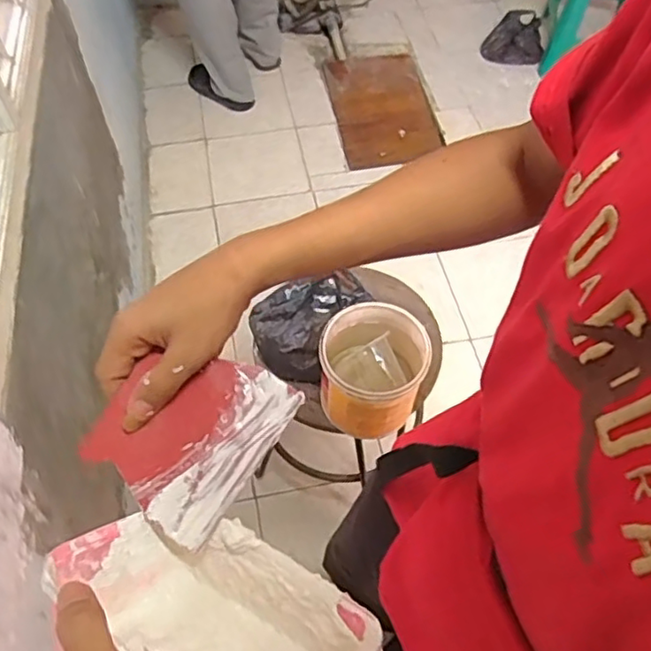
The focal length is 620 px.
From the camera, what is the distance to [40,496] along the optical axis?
75.4 cm

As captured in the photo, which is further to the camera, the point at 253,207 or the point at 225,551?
the point at 253,207

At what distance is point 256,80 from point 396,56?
535 mm

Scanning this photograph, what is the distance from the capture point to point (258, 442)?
425 mm

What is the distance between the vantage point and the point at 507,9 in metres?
2.380

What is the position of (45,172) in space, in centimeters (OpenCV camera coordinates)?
(-50.1, -27.3, 110.7)

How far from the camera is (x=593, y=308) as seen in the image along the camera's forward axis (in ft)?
0.834

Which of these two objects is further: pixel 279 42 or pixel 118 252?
pixel 279 42

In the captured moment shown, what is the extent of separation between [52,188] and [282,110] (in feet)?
3.640

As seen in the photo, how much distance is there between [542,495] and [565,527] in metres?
0.023

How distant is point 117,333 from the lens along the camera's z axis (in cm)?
41.2

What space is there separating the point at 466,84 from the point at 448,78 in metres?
0.069

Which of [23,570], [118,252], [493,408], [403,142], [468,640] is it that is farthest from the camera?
[403,142]

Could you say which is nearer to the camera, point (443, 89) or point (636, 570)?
point (636, 570)

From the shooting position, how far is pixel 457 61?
2237mm

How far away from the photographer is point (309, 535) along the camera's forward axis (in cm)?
129.9

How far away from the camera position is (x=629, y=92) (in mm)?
266

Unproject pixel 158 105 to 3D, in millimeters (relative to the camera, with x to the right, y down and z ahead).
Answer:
(-556, -733, 2065)

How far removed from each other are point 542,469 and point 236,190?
168.3 cm

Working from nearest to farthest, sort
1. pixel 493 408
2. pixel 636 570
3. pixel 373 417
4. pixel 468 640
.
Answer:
1. pixel 636 570
2. pixel 493 408
3. pixel 468 640
4. pixel 373 417

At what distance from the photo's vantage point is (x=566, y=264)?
28.4 cm

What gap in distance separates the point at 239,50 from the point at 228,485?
6.374 ft

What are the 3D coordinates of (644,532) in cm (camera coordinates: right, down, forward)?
(11.5, 7.5, 22.3)
